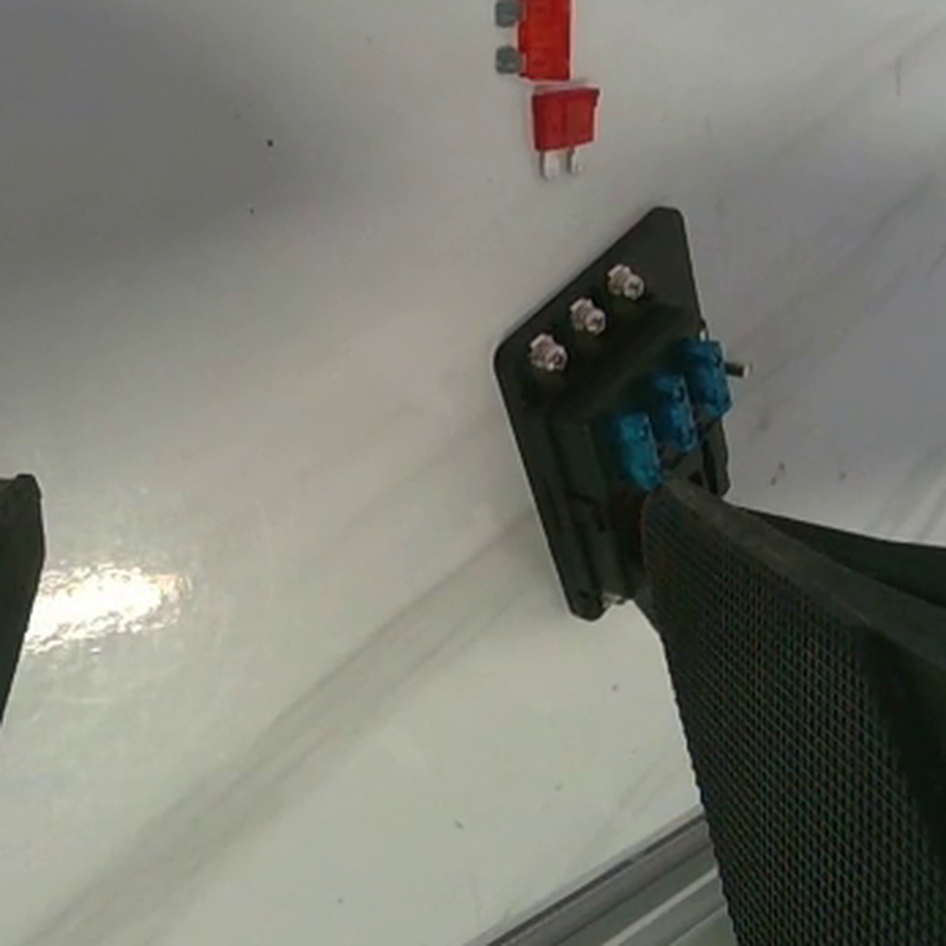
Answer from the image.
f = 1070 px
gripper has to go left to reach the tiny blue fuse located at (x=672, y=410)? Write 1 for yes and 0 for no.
0
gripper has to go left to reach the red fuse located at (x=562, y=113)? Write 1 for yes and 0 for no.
0
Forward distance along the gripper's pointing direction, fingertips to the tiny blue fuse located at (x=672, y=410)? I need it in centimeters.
6.4
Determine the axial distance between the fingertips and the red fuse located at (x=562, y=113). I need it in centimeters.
10.8
